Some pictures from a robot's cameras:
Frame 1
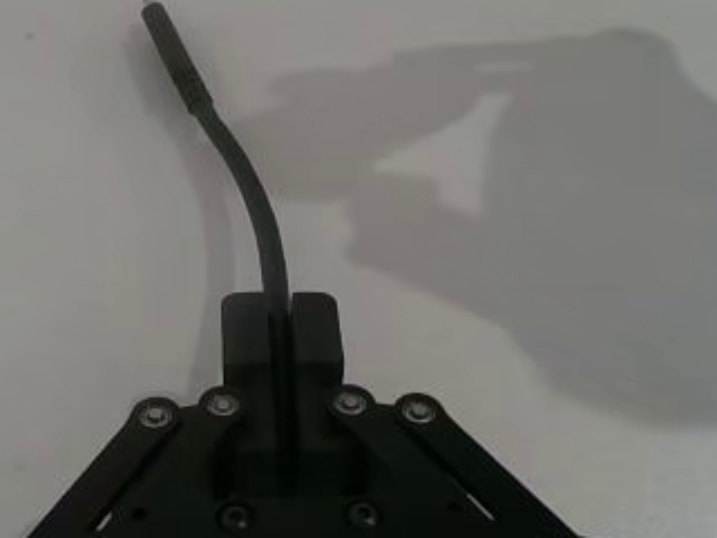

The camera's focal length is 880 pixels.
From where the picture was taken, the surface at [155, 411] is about 141mm away.
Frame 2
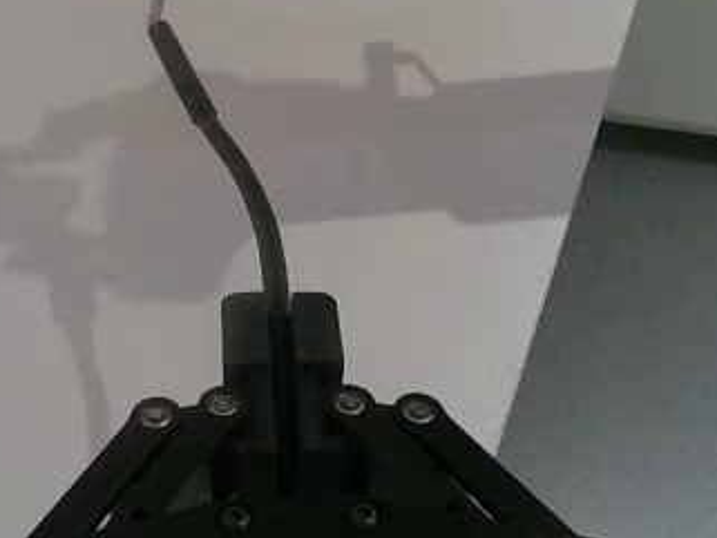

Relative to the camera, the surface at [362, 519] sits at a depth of 113mm.
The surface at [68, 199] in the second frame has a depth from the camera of 318mm.
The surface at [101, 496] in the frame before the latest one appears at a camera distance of 123mm.
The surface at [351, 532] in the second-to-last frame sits 105mm from the camera.
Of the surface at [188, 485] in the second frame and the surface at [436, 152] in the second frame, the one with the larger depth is the surface at [436, 152] in the second frame.
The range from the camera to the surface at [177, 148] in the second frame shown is 332mm.
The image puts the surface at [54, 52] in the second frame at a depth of 355mm.
